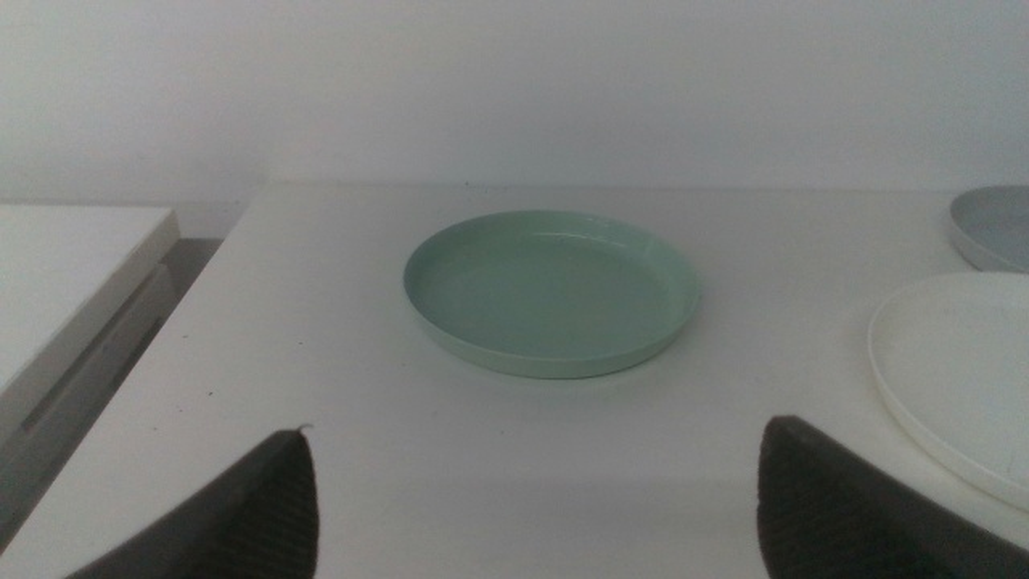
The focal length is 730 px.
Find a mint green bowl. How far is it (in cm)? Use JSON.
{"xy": [552, 293], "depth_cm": 47.7}
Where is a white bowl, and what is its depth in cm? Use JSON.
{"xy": [967, 378], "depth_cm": 40.6}
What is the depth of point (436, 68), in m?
0.584
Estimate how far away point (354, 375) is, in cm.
40.6
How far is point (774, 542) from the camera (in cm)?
11.3
